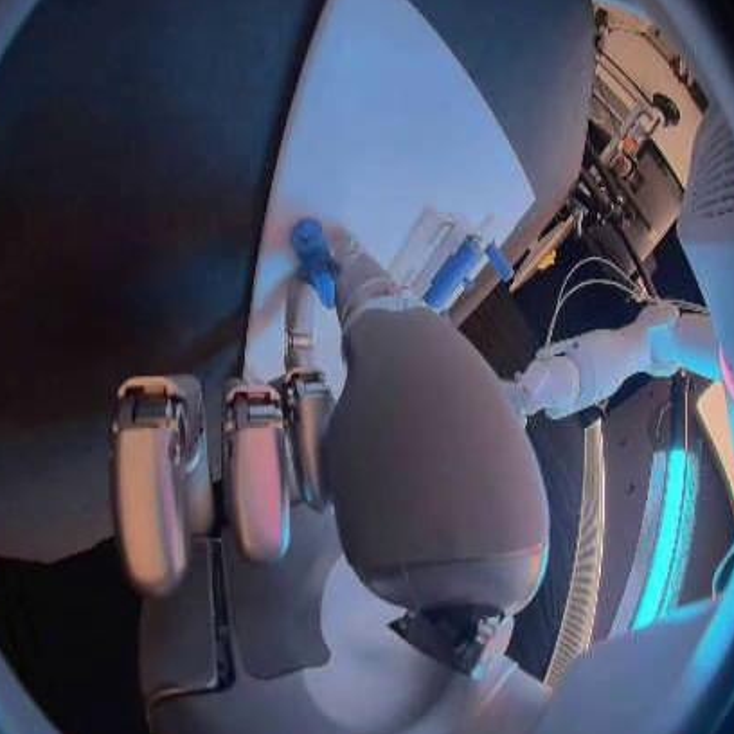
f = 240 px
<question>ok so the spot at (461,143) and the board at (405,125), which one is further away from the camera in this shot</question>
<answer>spot at (461,143)</answer>
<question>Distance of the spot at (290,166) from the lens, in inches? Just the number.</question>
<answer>2.9</answer>
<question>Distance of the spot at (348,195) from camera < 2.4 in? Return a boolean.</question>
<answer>False</answer>
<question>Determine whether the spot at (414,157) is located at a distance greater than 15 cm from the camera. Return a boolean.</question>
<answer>False</answer>
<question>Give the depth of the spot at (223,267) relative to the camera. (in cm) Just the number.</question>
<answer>8.7</answer>
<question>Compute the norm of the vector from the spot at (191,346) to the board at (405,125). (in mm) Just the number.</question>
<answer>137</answer>
